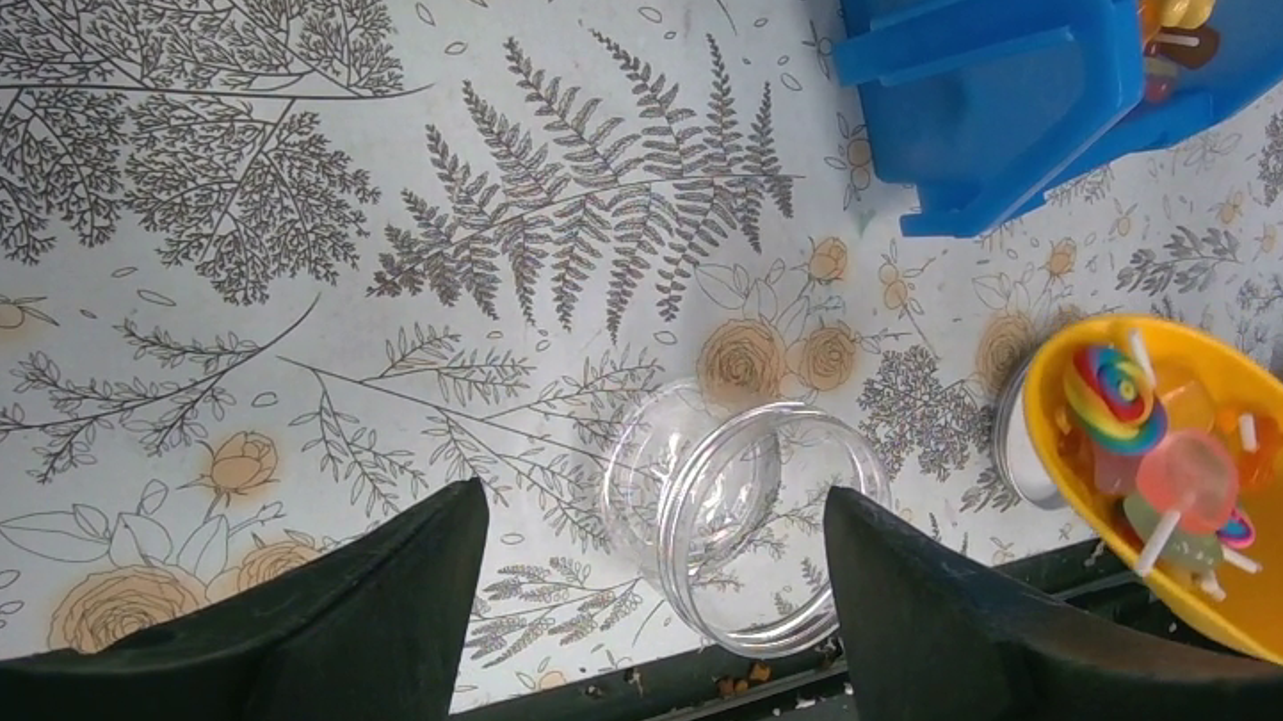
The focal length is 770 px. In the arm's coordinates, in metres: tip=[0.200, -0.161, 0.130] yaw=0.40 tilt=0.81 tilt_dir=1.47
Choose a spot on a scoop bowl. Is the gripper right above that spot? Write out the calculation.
Scoop bowl: pixel (1274, 508)
Spot straight below the gripper: (491, 404)
Offset right in the image ≈ 0.160 m
Offset up in the image ≈ -0.014 m
Image right, in the arm's axes = (cos(yaw), sin(yaw)) = (cos(0.40), sin(0.40)) = (0.921, 0.389)
Image up, in the arm's axes = (-sin(yaw), cos(yaw)) = (-0.389, 0.921)
Move = offset right · image right + offset up · image up = 0.160 · (0.921, 0.389) + (-0.014) · (-0.389, 0.921) = (0.153, 0.049) m
New position = tip + move = (0.200, -0.161) + (0.153, 0.049) = (0.353, -0.112) m
Length of the move = √(0.153² + 0.049²) = 0.161 m
Lined up (within 0.02 m)? 0.161 ≥ 0.02, so no
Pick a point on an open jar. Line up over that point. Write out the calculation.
Open jar: pixel (728, 515)
Spot straight below the gripper: (491, 404)
Offset right in the image ≈ 0.093 m
Offset up in the image ≈ -0.052 m
Image right, in the arm's axes = (cos(yaw), sin(yaw)) = (cos(0.40), sin(0.40)) = (0.921, 0.389)
Image up, in the arm's axes = (-sin(yaw), cos(yaw)) = (-0.389, 0.921)
Move = offset right · image right + offset up · image up = 0.093 · (0.921, 0.389) + (-0.052) · (-0.389, 0.921) = (0.106, -0.012) m
New position = tip + move = (0.200, -0.161) + (0.106, -0.012) = (0.306, -0.173) m
Length of the move = √(0.106² + (-0.012)²) = 0.107 m
Lined up already (within 0.02 m)? 0.107 ≥ 0.02, so no
